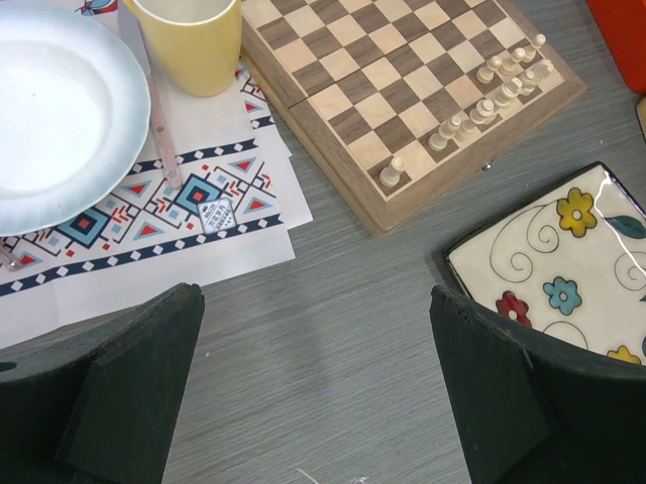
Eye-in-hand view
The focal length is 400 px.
1. distance camera point x=260, y=21
Give it in inches. Round it.
Approx. 15 inches
2. What's the straight distance from point x=260, y=21 over to point x=588, y=319, in inches? Round it.
Approx. 16 inches
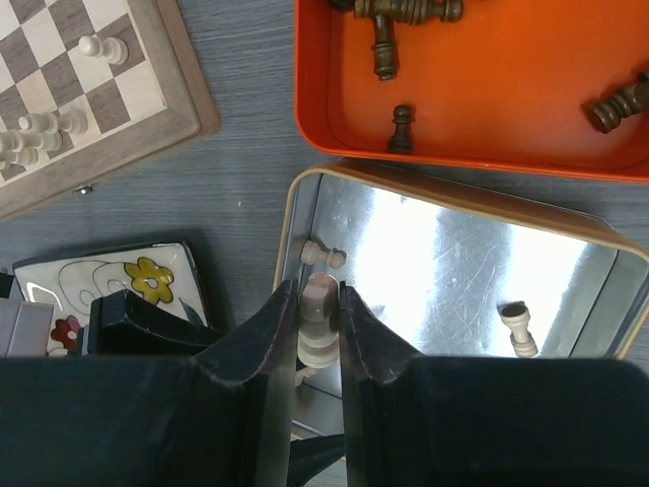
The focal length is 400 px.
3. distance camera point x=262, y=413
Give it in inches. Round it.
Approx. 2 inches
4. What's the straight distance from point x=99, y=33 over to point x=90, y=222, in inches? Round it.
Approx. 6 inches
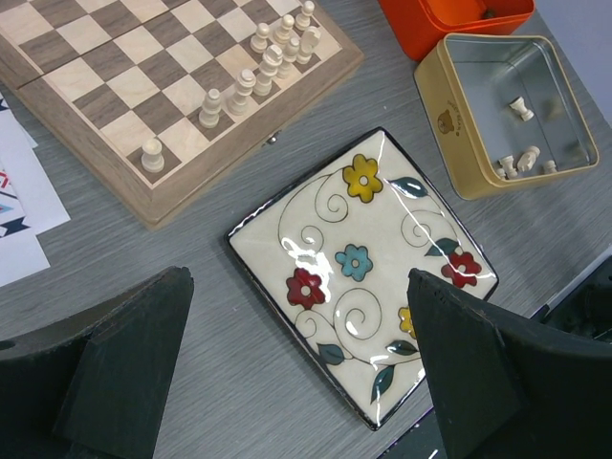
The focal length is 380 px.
5. distance camera point x=204, y=72
Give it in inches. Round it.
Approx. 13 inches
6. What's the straight distance from point x=123, y=380 over to point x=187, y=415, in inches? Round it.
Approx. 9 inches
